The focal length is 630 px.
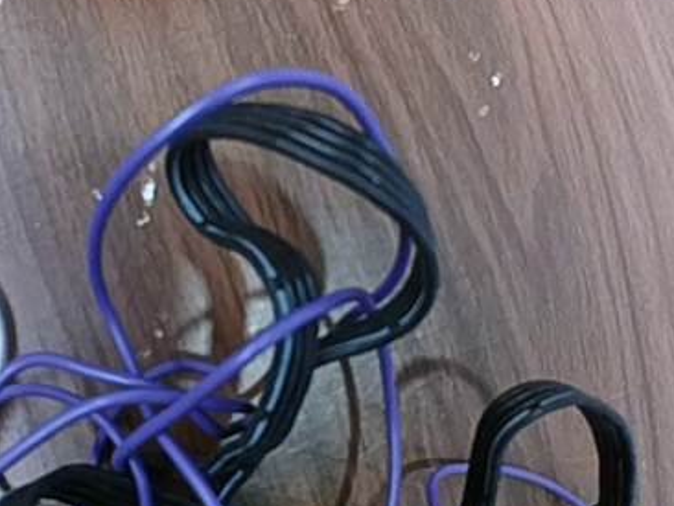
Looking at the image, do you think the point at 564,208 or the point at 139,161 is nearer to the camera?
the point at 139,161

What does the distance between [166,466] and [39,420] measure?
25 millimetres

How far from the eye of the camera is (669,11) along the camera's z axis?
0.466ft

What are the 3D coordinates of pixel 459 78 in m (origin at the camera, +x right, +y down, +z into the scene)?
(0.025, -0.035, 0.122)

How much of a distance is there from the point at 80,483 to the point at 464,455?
0.234 feet

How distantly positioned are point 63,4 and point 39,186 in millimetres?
35

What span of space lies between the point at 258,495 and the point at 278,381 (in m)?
0.032

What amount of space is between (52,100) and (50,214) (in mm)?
21

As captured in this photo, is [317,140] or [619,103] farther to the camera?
[619,103]

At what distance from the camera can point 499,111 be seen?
12.3 cm

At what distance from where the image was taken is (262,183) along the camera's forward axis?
0.109 meters

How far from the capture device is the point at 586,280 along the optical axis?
12.6cm

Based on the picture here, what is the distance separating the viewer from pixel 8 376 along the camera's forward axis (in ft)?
0.299

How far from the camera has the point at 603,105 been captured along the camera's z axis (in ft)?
0.431

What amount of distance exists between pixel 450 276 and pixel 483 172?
2.2 centimetres

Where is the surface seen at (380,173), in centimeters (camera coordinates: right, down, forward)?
(0.6, -1.1, 8.4)

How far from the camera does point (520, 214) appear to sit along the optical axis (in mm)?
122

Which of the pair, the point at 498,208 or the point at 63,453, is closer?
the point at 63,453

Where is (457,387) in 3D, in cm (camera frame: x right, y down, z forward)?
(2.3, 2.5, 11.5)

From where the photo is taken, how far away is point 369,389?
0.363ft

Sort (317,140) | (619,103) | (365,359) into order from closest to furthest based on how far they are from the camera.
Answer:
(317,140), (365,359), (619,103)

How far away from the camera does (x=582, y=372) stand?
0.124m

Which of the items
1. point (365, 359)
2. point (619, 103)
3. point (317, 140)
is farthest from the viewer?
point (619, 103)
